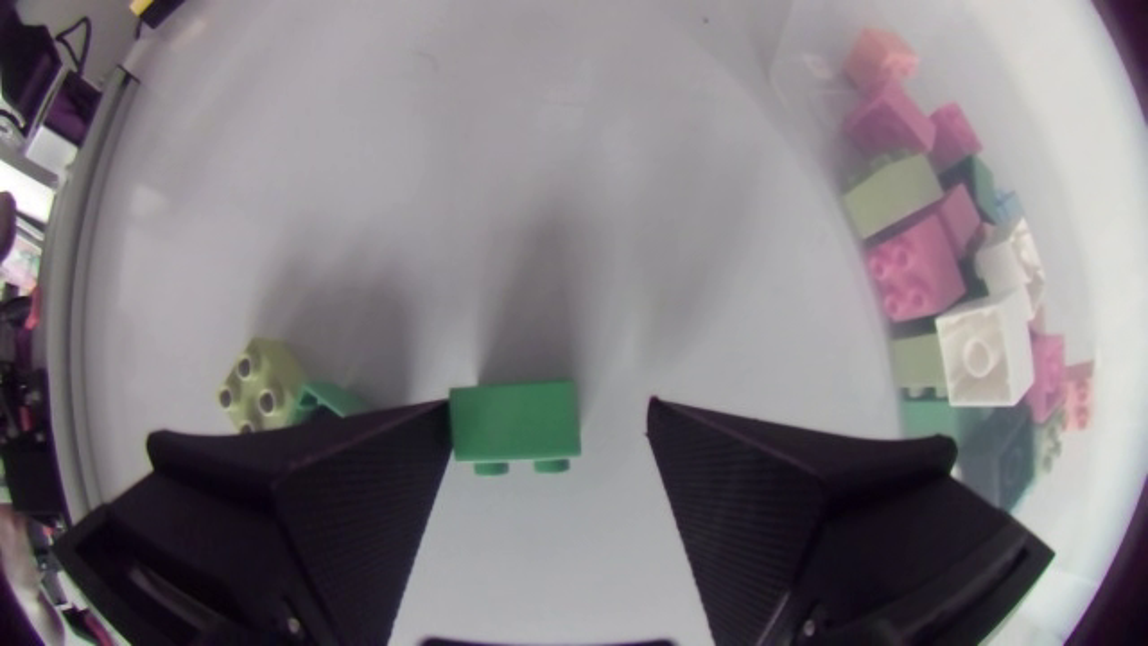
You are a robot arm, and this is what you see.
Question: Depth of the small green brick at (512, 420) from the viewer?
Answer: 9.5 centimetres

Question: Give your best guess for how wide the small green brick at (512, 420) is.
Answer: 1.8 centimetres

